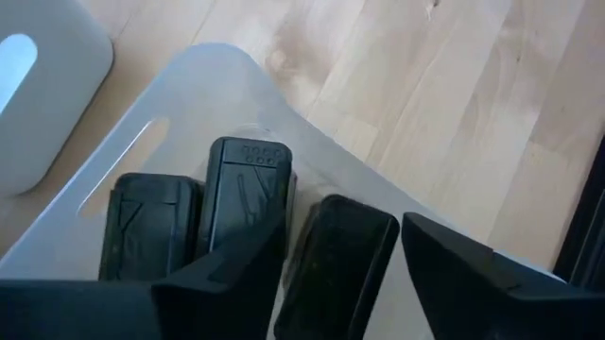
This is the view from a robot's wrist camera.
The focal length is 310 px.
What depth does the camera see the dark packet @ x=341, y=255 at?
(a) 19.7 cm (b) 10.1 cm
b
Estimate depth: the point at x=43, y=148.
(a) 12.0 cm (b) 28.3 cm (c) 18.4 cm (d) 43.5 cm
c
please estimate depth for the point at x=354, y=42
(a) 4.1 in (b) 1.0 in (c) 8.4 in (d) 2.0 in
c
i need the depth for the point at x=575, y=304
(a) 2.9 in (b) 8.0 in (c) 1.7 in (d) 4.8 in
c
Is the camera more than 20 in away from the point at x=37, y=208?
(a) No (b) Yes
a
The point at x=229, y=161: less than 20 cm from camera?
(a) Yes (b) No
a
